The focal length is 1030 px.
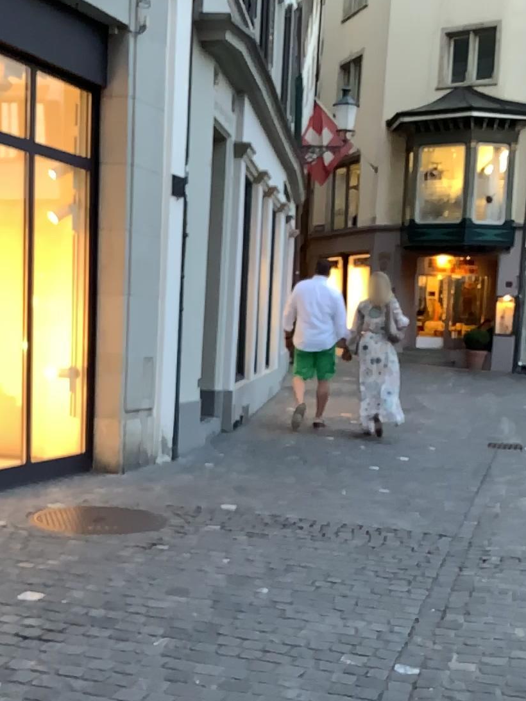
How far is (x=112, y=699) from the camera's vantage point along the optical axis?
10.6 feet

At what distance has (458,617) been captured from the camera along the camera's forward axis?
4.24m

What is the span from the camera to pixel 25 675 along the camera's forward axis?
3.39m

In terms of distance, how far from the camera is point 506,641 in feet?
12.9

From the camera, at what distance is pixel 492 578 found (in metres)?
4.83

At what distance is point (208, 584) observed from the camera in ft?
15.0

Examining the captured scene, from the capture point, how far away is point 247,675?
11.4 ft

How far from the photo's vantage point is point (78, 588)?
14.4 ft
